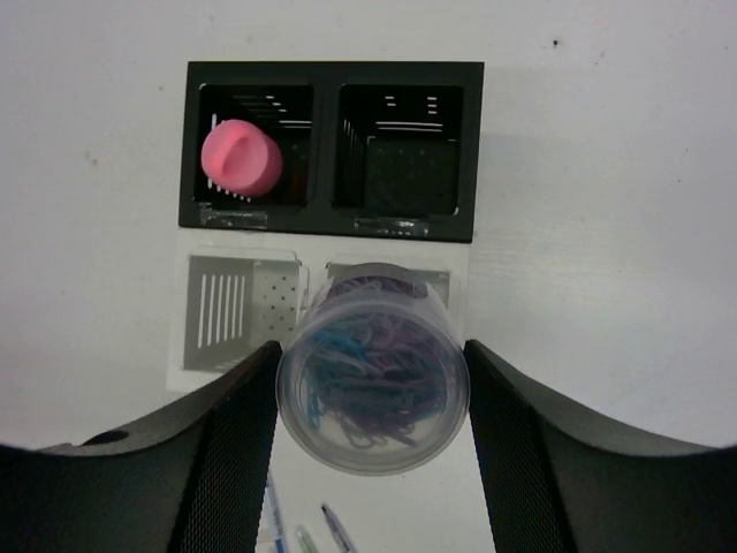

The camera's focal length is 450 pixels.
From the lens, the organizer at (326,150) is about 27.6 centimetres away.
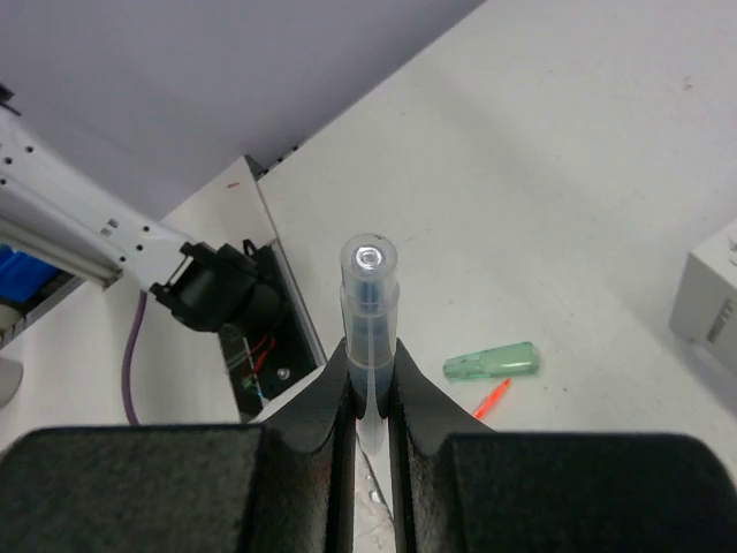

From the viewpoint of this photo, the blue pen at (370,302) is 9.5 centimetres away.
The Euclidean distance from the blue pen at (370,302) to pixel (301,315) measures 44.8 centimetres.
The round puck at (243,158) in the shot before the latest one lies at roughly 26.1 centimetres from the camera.
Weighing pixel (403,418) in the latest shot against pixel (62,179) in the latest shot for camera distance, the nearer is pixel (403,418) in the latest shot.
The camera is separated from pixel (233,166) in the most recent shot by 70.7 centimetres.
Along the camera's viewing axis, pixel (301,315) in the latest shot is 53.3 centimetres out.
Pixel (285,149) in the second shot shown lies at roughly 71.8 centimetres from the camera.
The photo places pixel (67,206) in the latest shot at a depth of 38.9 centimetres.
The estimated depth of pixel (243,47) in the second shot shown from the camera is 58.3 centimetres.
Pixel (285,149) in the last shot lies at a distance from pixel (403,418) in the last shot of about 69.5 centimetres.
